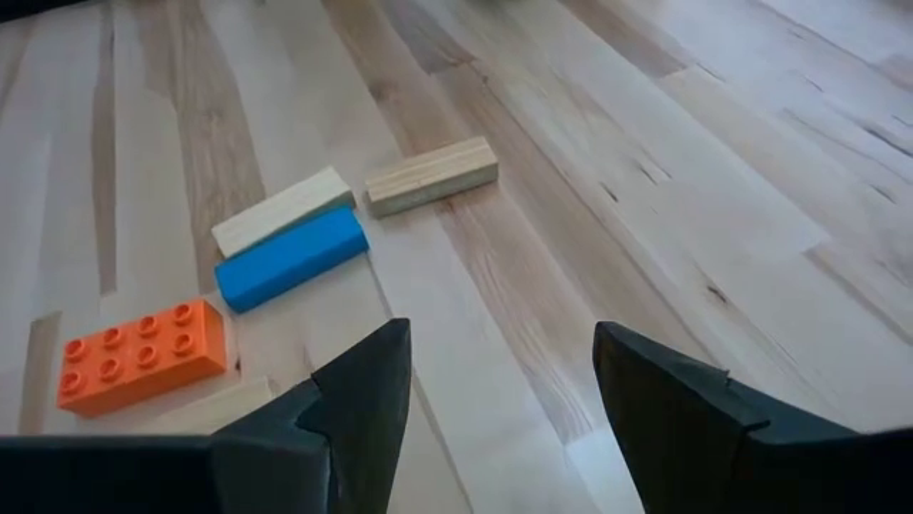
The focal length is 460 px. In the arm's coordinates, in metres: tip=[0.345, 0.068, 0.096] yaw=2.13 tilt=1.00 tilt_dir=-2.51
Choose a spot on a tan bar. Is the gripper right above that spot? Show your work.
Tan bar: at (432, 174)
Where the gripper would land: (517, 449)
Error right in the image ~ -0.036 m
Error up in the image ~ 0.142 m
Image right, in the arm's axes = (cos(yaw), sin(yaw)) = (cos(2.13), sin(2.13)) = (-0.531, 0.848)
Image up, in the arm's axes = (-sin(yaw), cos(yaw)) = (-0.848, -0.531)
Move = error right * image right + error up * image up = -0.036 * (-0.531, 0.848) + 0.142 * (-0.848, -0.531) = (-0.101, -0.106) m
Target = tip + move = (0.345, 0.068) + (-0.101, -0.106) = (0.244, -0.038) m
Length of the move = sqrt((-0.101)**2 + (-0.106)**2) = 0.146 m
Lined up (within 0.02 m)? 0.146 >= 0.02, so no
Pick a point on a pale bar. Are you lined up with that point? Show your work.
Pale bar: at (283, 212)
Where the gripper would land: (517, 449)
Error right in the image ~ -0.119 m
Error up in the image ~ 0.121 m
Image right, in the arm's axes = (cos(yaw), sin(yaw)) = (cos(2.13), sin(2.13)) = (-0.531, 0.848)
Image up, in the arm's axes = (-sin(yaw), cos(yaw)) = (-0.848, -0.531)
Move = error right * image right + error up * image up = -0.119 * (-0.531, 0.848) + 0.121 * (-0.848, -0.531) = (-0.039, -0.165) m
Target = tip + move = (0.345, 0.068) + (-0.039, -0.165) = (0.306, -0.097) m
Length of the move = sqrt((-0.039)**2 + (-0.165)**2) = 0.170 m
Lined up (within 0.02 m)? 0.170 >= 0.02, so no
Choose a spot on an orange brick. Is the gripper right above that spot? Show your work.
Orange brick: at (143, 354)
Where the gripper would land: (517, 449)
Error right in the image ~ -0.162 m
Error up in the image ~ 0.037 m
Image right, in the arm's axes = (cos(yaw), sin(yaw)) = (cos(2.13), sin(2.13)) = (-0.531, 0.848)
Image up, in the arm's axes = (-sin(yaw), cos(yaw)) = (-0.848, -0.531)
Move = error right * image right + error up * image up = -0.162 * (-0.531, 0.848) + 0.037 * (-0.848, -0.531) = (0.055, -0.157) m
Target = tip + move = (0.345, 0.068) + (0.055, -0.157) = (0.400, -0.089) m
Length of the move = sqrt(0.055**2 + (-0.157)**2) = 0.166 m
Lined up (within 0.02 m)? 0.166 >= 0.02, so no
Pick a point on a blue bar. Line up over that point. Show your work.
Blue bar: at (293, 260)
Where the gripper would land: (517, 449)
Error right in the image ~ -0.106 m
Error up in the image ~ 0.089 m
Image right, in the arm's axes = (cos(yaw), sin(yaw)) = (cos(2.13), sin(2.13)) = (-0.531, 0.848)
Image up, in the arm's axes = (-sin(yaw), cos(yaw)) = (-0.848, -0.531)
Move = error right * image right + error up * image up = -0.106 * (-0.531, 0.848) + 0.089 * (-0.848, -0.531) = (-0.019, -0.137) m
Target = tip + move = (0.345, 0.068) + (-0.019, -0.137) = (0.326, -0.069) m
Length of the move = sqrt((-0.019)**2 + (-0.137)**2) = 0.138 m
Already lined up (within 0.02 m)? 0.138 >= 0.02, so no
